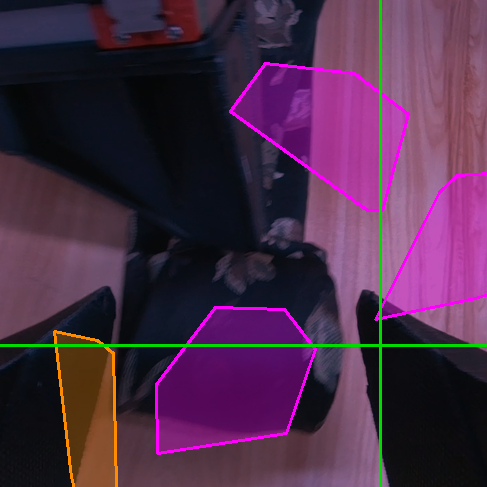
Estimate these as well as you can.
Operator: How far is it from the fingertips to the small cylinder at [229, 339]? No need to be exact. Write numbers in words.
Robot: two centimetres
